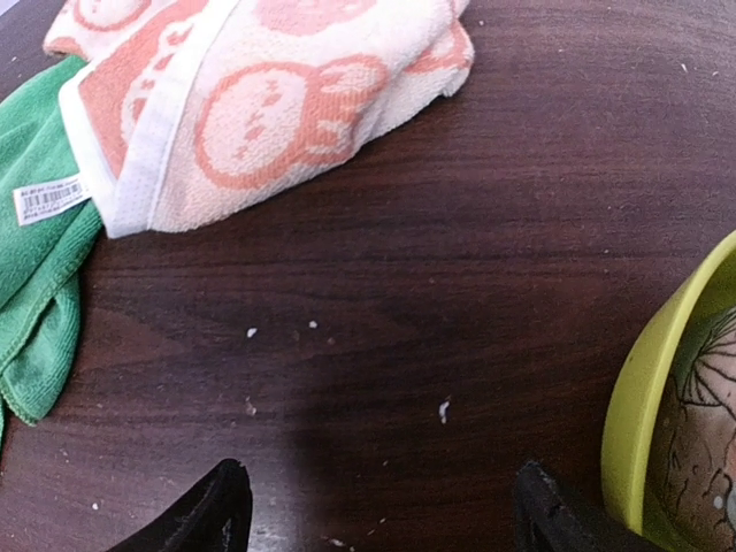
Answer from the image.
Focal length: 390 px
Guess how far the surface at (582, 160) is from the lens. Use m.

0.125 m

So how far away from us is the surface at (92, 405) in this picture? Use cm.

12.5 cm

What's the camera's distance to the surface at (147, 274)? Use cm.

13.5 cm

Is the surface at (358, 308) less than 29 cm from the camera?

Yes

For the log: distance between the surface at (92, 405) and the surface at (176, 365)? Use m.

0.050 m

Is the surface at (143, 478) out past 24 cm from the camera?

No

